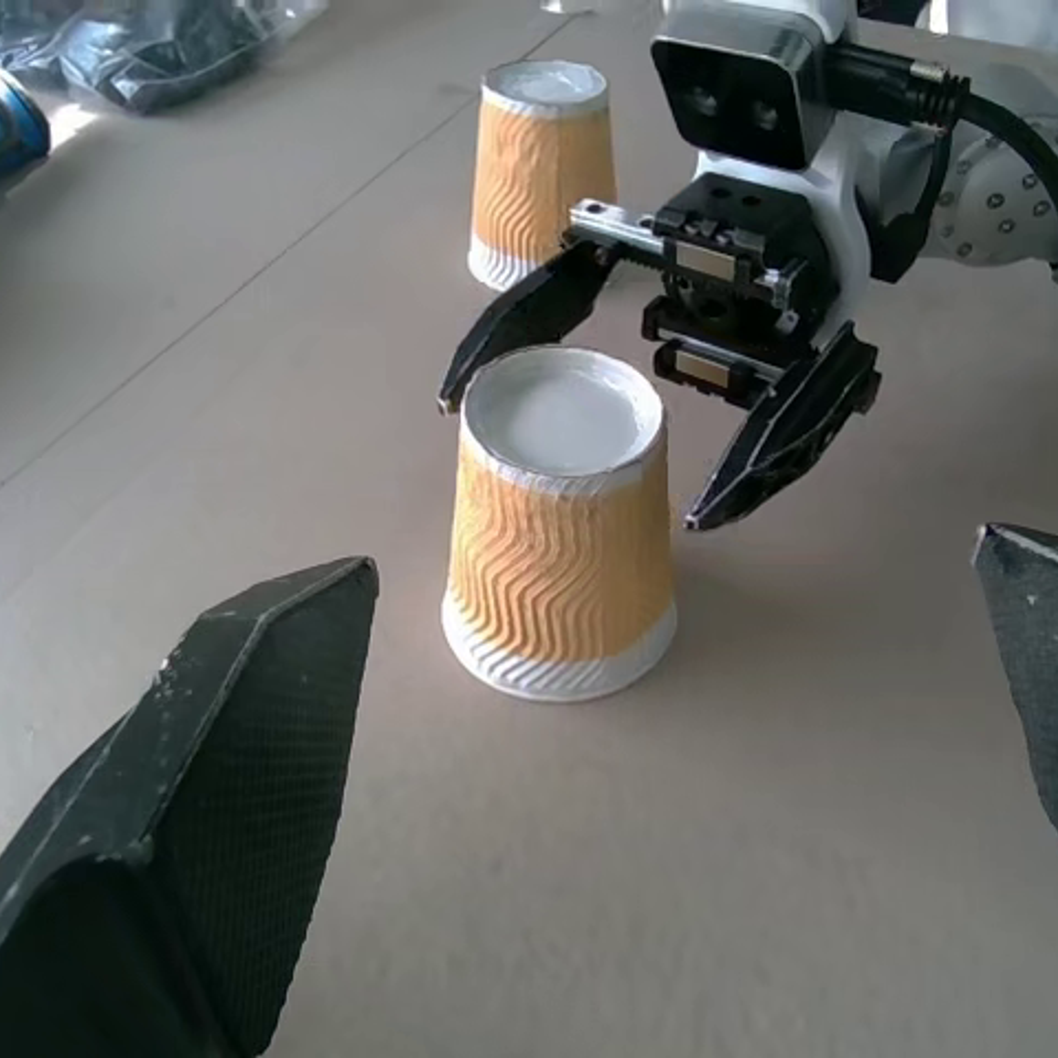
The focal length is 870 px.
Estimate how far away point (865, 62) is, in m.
0.218
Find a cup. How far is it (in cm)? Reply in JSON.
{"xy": [560, 600], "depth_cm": 24.4}
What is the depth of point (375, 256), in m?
0.436
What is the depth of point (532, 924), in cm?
22.5
